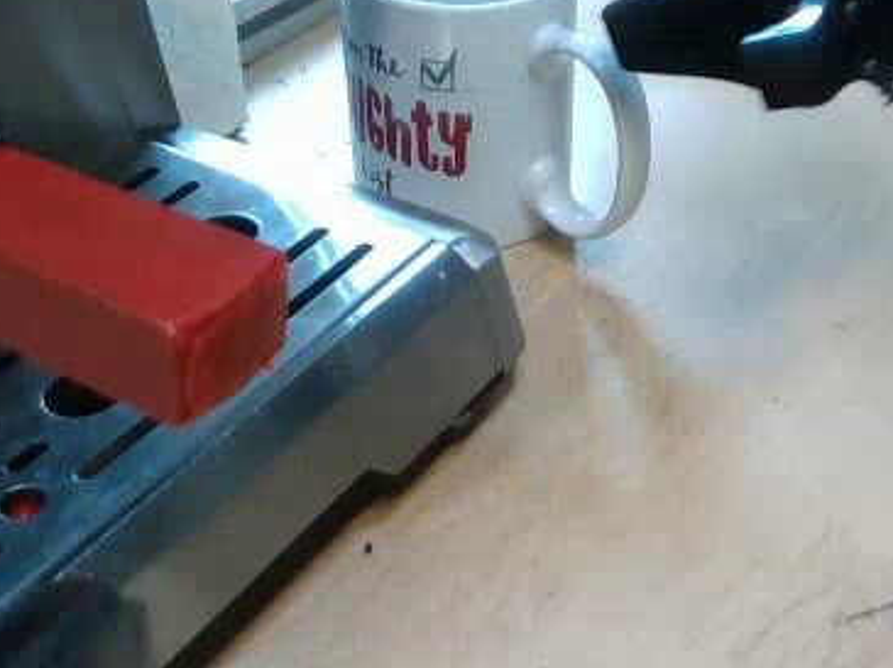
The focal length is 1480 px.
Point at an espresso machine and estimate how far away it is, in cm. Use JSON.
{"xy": [111, 348], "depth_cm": 17.3}
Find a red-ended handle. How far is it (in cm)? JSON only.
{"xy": [138, 299], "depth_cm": 17.1}
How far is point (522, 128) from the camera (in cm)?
50.1
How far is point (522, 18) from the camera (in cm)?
47.8
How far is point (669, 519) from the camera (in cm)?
42.3
